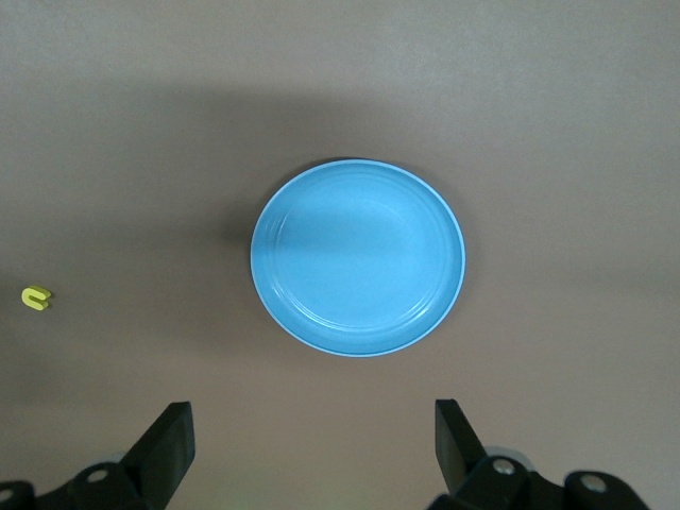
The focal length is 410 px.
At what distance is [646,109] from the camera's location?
334 millimetres

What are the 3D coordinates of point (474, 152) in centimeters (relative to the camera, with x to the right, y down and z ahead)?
(11.5, -9.1, 35.6)

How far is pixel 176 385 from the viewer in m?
0.48

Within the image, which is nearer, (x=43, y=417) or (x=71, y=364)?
(x=71, y=364)

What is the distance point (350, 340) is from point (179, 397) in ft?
0.74

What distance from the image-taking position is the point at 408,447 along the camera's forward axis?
1.603 feet

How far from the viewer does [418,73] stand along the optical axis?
0.34 metres

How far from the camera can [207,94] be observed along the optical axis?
0.35m

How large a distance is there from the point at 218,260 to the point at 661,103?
0.41 m

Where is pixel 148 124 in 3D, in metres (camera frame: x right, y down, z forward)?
(-0.174, -0.118, 0.366)

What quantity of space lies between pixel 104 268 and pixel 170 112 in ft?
0.59

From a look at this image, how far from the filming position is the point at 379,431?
0.48m

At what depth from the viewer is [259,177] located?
0.38 meters

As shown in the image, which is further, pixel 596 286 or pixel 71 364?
pixel 71 364

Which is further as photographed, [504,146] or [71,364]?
[71,364]

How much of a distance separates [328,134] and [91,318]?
329 millimetres

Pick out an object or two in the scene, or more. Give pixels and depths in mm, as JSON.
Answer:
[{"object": "small yellow letter", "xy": [37, 299], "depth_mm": 438}, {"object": "blue plate", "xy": [357, 257], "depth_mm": 395}]

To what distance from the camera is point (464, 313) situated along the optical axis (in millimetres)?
416
